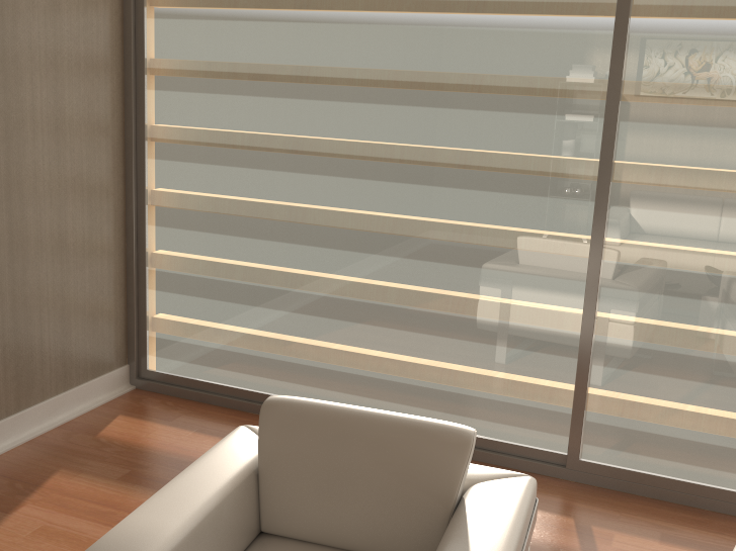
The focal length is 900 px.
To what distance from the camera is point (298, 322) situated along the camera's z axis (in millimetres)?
4095

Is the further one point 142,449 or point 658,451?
point 142,449

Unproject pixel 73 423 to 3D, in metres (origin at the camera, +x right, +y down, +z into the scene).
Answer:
(-1.33, 0.67, 4.03)

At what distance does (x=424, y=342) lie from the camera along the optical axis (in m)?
3.87

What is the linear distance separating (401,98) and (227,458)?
186 centimetres

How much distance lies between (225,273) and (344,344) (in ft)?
2.20

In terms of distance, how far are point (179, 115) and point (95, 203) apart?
559 mm

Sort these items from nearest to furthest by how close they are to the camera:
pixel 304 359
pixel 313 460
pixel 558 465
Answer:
pixel 313 460 < pixel 558 465 < pixel 304 359

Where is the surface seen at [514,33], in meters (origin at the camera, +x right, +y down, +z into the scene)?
(0.57, -0.93, 3.49)

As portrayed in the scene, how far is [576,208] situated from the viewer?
3.52 meters

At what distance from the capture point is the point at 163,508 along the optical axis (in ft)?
6.93

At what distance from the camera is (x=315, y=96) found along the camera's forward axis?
152 inches

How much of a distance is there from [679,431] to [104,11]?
302 centimetres

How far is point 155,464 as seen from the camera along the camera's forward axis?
12.0 feet

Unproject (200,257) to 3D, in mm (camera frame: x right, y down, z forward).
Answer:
(-789, -86, 4231)

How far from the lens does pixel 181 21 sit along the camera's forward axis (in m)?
4.03

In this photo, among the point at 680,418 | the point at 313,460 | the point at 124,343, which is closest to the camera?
the point at 313,460

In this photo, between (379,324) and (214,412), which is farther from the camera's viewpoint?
(214,412)

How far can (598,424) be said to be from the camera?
3624 mm

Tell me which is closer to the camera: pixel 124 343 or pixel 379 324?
pixel 379 324

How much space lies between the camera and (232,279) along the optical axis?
419 centimetres

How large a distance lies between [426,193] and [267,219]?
2.53ft

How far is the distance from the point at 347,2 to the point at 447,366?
158 centimetres
